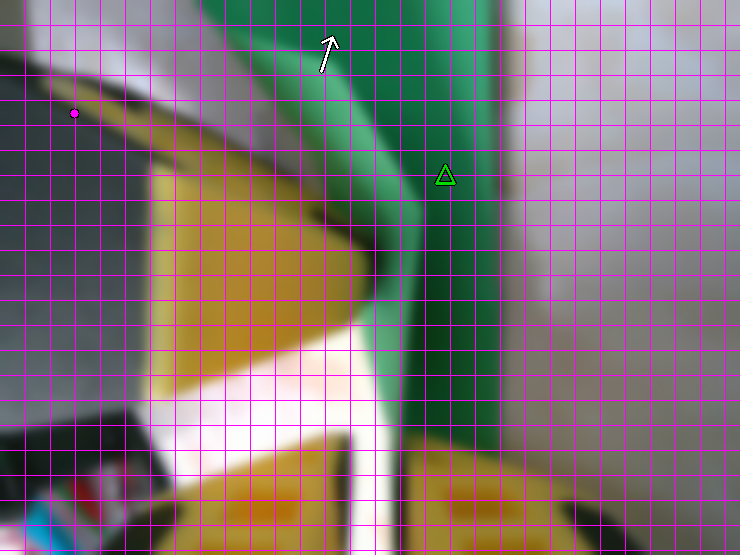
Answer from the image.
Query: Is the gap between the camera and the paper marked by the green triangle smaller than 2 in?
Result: Nope
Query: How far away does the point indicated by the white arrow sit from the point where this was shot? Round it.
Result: It's roughly 4 in from the lens.
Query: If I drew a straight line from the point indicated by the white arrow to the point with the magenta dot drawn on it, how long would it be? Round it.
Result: Roughly 2 in in a straight line.
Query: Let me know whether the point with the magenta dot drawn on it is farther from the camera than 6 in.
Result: Nope
